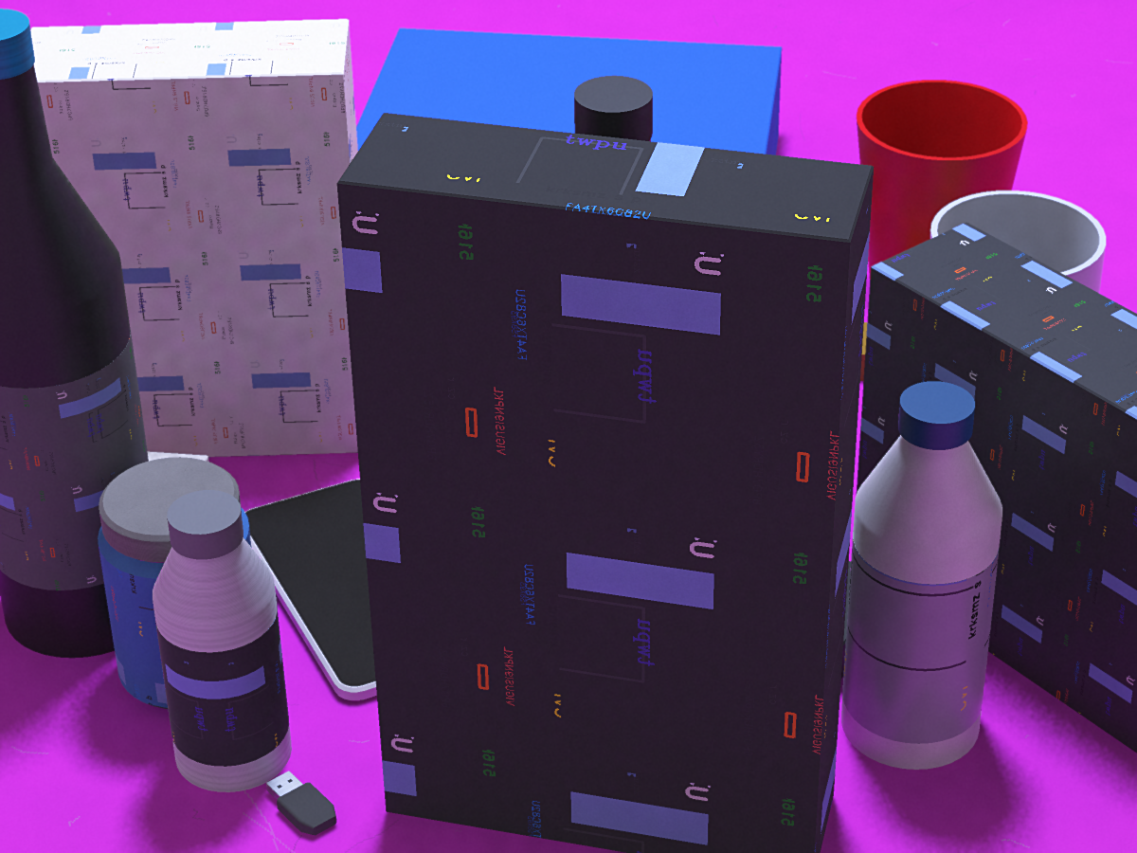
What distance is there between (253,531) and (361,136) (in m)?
0.305

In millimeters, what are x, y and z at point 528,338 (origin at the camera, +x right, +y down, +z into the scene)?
(-15, -32, 900)

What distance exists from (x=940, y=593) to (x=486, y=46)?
60.7cm

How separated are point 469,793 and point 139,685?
0.547ft

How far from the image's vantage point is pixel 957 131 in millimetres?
1374

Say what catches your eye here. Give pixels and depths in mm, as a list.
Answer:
- bottle (921, 589): 1019 mm

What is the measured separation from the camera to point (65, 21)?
1.688m

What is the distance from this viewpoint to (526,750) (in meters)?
1.018

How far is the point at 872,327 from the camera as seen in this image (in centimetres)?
111.7

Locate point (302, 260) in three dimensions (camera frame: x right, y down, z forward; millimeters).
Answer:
(-129, -80, 1206)

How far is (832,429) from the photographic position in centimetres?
89.0

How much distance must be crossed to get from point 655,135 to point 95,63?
37.1 centimetres

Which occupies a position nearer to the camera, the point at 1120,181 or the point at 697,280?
the point at 697,280

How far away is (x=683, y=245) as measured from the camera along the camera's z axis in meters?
0.862

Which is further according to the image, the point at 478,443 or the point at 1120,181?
the point at 1120,181

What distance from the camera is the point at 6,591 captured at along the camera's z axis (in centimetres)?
114.0

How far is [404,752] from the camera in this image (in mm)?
1036

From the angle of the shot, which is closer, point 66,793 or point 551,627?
point 551,627
